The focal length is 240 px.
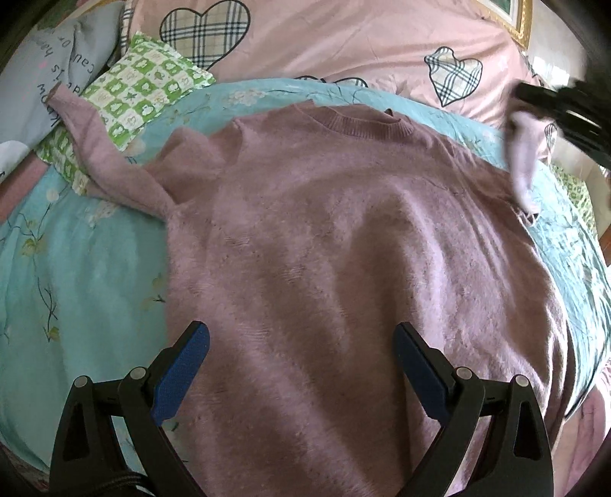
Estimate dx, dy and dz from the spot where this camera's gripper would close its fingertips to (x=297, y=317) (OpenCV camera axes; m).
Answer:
(-0.003, 0.008, 0.029)

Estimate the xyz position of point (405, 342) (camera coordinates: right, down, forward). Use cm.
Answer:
(4.6, 3.9, 9.3)

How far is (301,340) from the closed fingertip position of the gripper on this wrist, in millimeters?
29

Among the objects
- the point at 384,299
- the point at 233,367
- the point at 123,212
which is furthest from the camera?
the point at 123,212

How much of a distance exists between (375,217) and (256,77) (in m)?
0.462

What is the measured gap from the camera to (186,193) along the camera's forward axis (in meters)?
0.219

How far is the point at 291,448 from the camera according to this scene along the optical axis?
0.343ft

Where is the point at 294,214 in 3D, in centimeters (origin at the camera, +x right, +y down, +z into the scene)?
(-0.7, -3.8, 21.5)

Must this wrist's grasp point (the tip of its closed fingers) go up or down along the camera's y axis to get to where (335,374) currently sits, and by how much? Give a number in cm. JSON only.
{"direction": "down", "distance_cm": 4.1}

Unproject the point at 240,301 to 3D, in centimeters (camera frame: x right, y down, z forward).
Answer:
(-4.5, 3.3, 16.3)

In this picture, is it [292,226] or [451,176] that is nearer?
[292,226]

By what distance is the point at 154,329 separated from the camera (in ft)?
0.490

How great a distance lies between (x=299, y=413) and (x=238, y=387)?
41mm

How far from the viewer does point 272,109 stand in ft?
1.049

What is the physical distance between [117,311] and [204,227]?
0.111 metres

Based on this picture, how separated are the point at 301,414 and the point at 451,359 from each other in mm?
117

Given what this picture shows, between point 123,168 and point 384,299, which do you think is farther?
point 123,168

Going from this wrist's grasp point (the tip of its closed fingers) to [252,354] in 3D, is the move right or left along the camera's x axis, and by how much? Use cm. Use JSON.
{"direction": "left", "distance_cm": 3.2}

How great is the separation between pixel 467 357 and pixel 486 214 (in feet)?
0.725

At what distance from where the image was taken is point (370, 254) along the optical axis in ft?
0.641

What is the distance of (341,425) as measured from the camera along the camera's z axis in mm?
116

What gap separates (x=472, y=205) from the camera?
0.853ft

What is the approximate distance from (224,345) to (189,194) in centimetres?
15.9

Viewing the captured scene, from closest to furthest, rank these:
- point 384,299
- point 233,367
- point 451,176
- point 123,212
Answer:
1. point 233,367
2. point 384,299
3. point 123,212
4. point 451,176

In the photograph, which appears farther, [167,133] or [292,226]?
[167,133]

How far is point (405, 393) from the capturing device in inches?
5.05

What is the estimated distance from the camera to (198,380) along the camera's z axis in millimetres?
124
